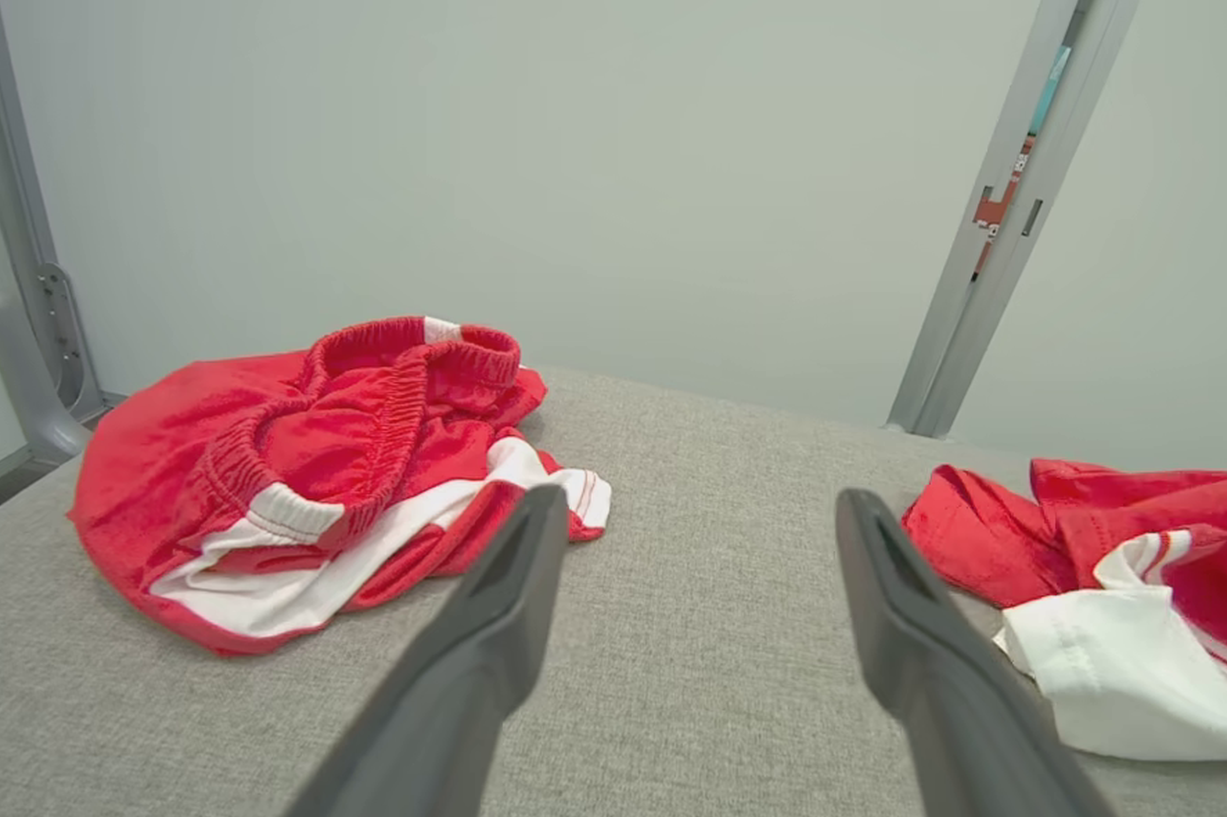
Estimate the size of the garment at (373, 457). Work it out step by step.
Actual span: about 18.3 cm
Endpoints: (89, 555), (540, 400)
Span in pixels = sqrt((540 - 89)^2 + (555 - 400)^2) = 477 px
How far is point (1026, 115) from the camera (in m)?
0.599
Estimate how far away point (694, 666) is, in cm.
24.0
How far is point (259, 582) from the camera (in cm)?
22.0
